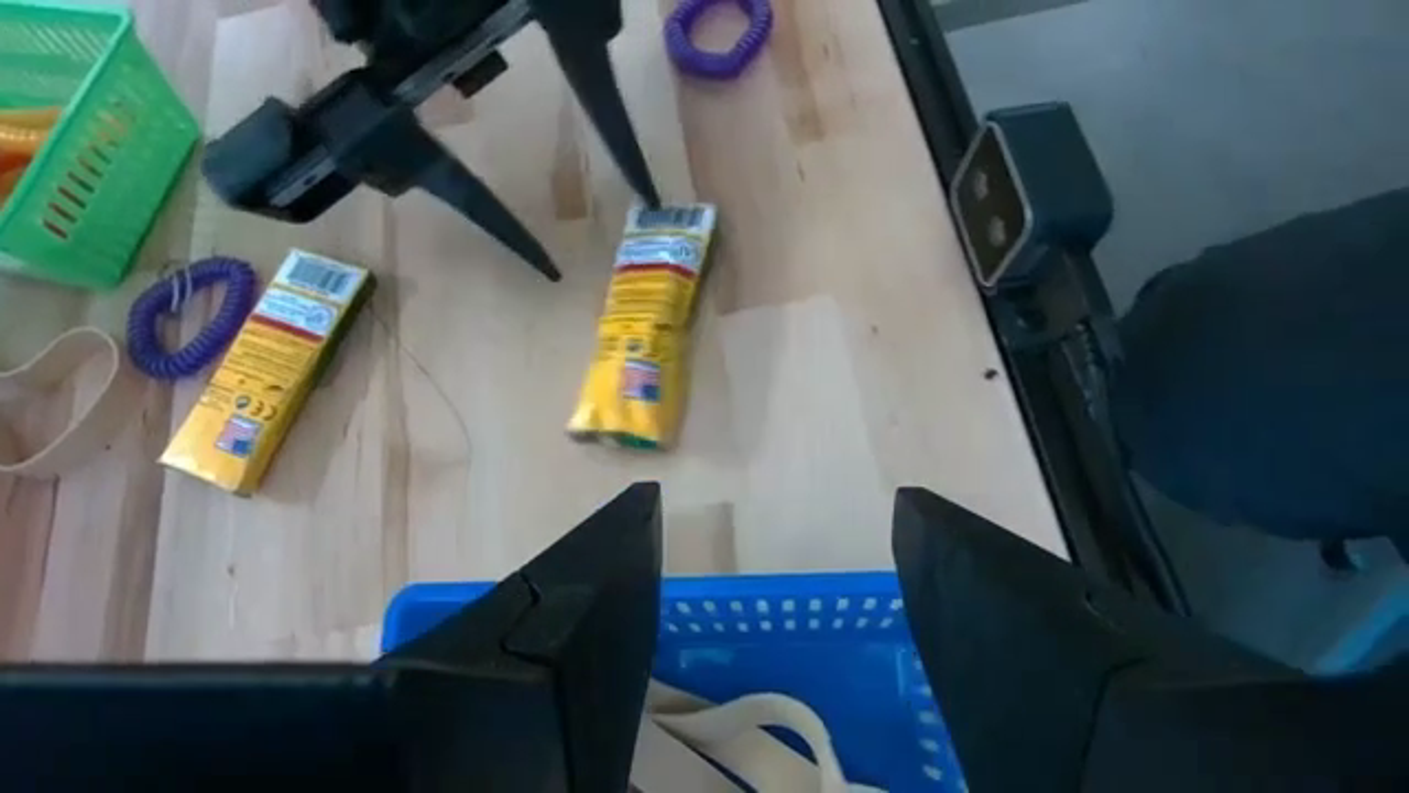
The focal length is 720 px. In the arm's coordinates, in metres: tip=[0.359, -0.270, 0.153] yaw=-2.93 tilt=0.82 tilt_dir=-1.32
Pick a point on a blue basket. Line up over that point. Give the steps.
Blue basket: pixel (727, 628)
Where the gripper would land: (760, 645)
Gap right in the picture ~ -0.009 m
Gap up in the picture ~ 0.004 m
Picture right, in the arm's axes = (cos(yaw), sin(yaw)) = (cos(-2.93), sin(-2.93)) = (-0.978, -0.210)
Picture up, in the arm's axes = (-sin(yaw), cos(yaw)) = (0.210, -0.978)
Move = gap right * picture right + gap up * picture up = -0.009 * (-0.978, -0.210) + 0.004 * (0.210, -0.978) = (0.010, -0.002) m
Target = tip + move = (0.359, -0.270) + (0.010, -0.002) = (0.369, -0.272) m
Length of the move = sqrt(0.010**2 + (-0.002)**2) = 0.010 m
Lined up already (within 0.02 m)? 0.010 < 0.02, so yes
